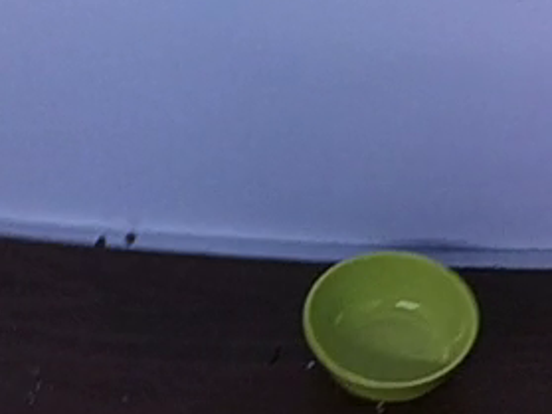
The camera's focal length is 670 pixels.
[INFO] the point at (x=42, y=76) distance from lens: 49 cm
[INFO] the point at (x=196, y=306) distance from lens: 54 cm
[INFO] the point at (x=179, y=327) distance from lens: 52 cm
[INFO] the point at (x=4, y=208) distance from lens: 58 cm
[INFO] the point at (x=361, y=175) distance from lens: 51 cm
